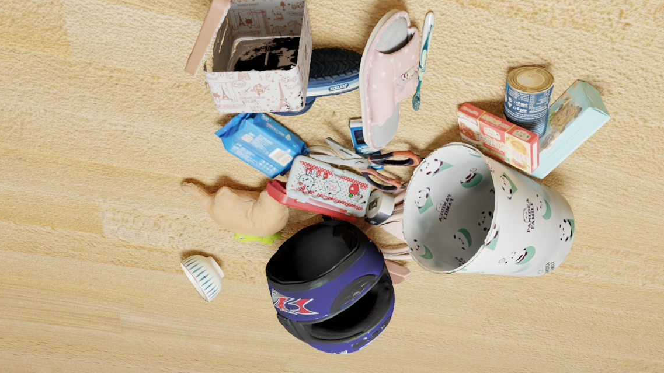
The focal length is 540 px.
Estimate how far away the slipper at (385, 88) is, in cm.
86.1
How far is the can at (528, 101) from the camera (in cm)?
89.5
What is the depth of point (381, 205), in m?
1.08
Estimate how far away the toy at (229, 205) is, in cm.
110.6
